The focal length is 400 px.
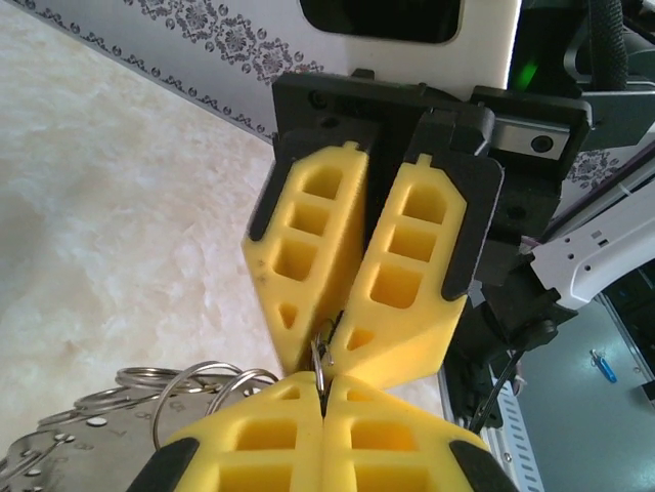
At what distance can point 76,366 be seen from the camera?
281mm

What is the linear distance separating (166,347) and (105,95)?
1.072ft

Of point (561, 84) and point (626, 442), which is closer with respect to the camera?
point (561, 84)

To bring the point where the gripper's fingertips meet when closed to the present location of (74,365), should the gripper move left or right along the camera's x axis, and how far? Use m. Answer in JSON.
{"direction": "left", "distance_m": 0.174}

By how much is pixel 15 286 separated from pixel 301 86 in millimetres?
284

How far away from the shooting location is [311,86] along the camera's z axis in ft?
0.419

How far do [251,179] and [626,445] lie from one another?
65.8 cm

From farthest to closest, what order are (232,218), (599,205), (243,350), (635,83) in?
(599,205) → (232,218) → (243,350) → (635,83)

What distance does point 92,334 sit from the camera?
299mm

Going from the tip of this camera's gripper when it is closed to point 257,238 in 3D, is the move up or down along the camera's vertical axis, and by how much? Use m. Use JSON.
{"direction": "up", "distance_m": 0.037}

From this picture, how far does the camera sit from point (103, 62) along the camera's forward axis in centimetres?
50.8

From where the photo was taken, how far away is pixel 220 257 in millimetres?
411

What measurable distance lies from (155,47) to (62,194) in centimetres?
34.1

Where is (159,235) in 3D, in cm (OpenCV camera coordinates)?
(-15.6, -1.4, 38.7)

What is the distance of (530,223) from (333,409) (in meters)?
0.101

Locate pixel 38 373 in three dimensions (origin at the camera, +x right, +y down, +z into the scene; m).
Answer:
(-0.189, 0.083, 0.266)

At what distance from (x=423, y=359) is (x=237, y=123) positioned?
635mm

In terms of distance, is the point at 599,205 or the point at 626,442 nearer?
the point at 626,442

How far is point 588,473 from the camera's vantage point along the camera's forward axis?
498 mm

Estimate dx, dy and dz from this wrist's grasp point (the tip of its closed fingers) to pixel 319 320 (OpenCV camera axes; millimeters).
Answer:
(-1, -16, 10)

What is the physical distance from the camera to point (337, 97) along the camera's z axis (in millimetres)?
126

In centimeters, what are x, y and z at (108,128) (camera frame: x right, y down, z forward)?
(-23.4, -13.3, 44.1)

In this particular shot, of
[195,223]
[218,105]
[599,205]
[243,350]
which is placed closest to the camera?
[243,350]

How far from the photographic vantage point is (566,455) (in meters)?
0.497

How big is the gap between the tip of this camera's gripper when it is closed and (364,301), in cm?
2.4

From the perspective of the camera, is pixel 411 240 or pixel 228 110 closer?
pixel 411 240

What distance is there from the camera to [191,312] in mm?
355
